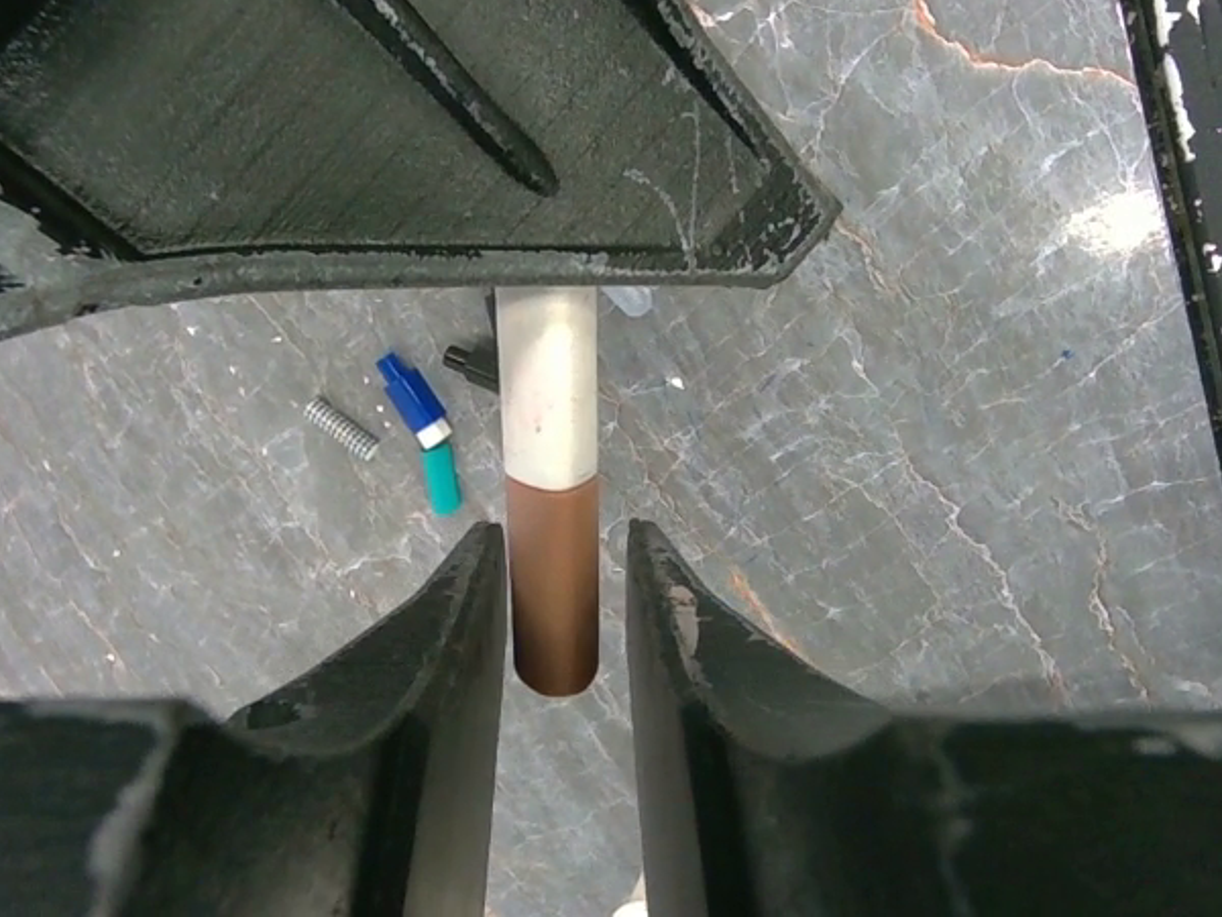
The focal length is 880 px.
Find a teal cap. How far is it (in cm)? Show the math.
Location: (438, 457)
Edge pixels: (435, 447), (449, 515)
Span in the image = √((449 − 435)² + (515 − 447)²) = 69 px
Physical span ≈ 3.1 cm
Depth = focal length × physical span / span in the image = 880 × 3.1 / 69 = 39.5 cm
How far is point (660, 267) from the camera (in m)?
0.102
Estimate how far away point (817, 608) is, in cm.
34.2
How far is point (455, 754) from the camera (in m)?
0.076
